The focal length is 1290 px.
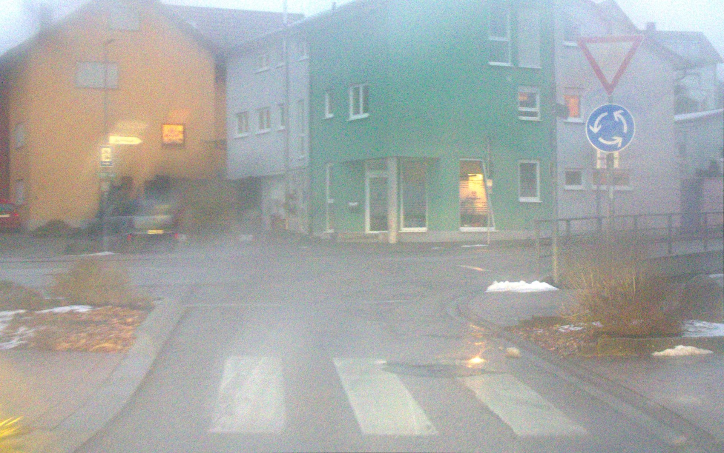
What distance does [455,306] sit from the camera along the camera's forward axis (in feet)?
63.0

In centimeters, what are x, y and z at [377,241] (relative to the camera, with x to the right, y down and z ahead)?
(61, 66, 4399)

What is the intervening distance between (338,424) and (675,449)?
7.61 ft

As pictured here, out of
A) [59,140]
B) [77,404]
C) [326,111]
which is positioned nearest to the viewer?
[77,404]

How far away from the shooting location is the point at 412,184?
147 ft

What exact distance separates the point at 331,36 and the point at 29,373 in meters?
36.9

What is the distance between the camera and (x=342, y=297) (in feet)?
66.0

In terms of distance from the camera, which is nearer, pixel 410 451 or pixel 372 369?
pixel 410 451

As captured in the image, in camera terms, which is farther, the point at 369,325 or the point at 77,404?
the point at 369,325

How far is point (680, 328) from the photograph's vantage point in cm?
1328

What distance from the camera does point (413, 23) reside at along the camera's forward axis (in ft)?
142

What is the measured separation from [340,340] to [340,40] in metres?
33.8

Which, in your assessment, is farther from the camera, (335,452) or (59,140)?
(59,140)

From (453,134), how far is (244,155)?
14256 mm

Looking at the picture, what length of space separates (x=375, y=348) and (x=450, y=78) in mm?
31228

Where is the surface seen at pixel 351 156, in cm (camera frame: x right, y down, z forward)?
(-29, -230, 4598)

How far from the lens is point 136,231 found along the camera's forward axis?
3908 centimetres

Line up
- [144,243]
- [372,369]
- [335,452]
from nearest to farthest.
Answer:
[335,452] < [372,369] < [144,243]

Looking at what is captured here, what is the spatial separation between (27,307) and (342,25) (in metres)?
33.2

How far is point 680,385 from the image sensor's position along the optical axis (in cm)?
1034

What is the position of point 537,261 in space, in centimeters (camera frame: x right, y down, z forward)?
(217, 48, 1573)

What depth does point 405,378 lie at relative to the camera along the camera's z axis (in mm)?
11368

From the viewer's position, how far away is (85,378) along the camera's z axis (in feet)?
35.5
